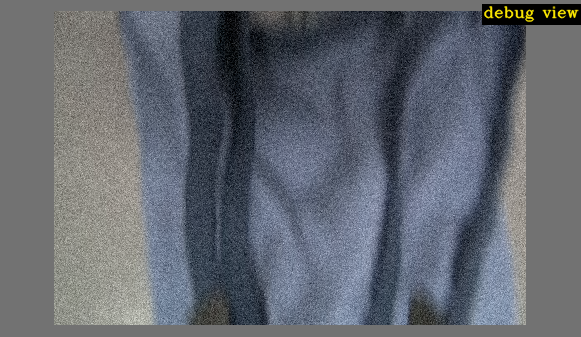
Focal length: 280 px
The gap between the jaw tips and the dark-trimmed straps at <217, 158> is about 88 mm.
